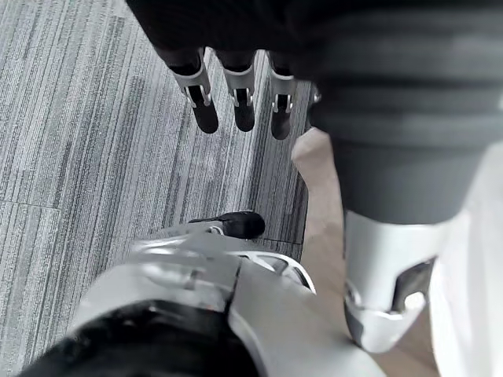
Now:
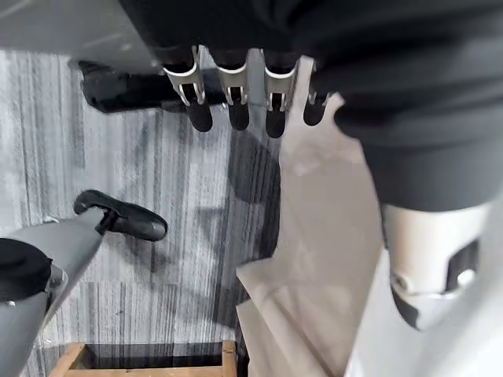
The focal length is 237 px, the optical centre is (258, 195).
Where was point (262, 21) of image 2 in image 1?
on the gripper
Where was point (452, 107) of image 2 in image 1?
on the gripper
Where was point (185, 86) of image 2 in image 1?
on the gripper
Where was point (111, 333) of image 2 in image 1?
out of view
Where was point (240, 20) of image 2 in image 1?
on the gripper
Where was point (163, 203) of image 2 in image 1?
hidden
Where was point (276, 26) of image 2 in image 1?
on the gripper
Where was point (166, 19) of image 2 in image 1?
on the gripper
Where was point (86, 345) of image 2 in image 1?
out of view
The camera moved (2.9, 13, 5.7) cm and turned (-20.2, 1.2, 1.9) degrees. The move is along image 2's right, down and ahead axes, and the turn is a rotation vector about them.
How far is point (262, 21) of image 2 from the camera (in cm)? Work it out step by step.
Match in image 1: it moves with the camera, so can't triangulate
Depth ~ 6.2 cm
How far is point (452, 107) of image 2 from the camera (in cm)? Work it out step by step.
Match in image 1: it moves with the camera, so can't triangulate
Depth ~ 4.7 cm
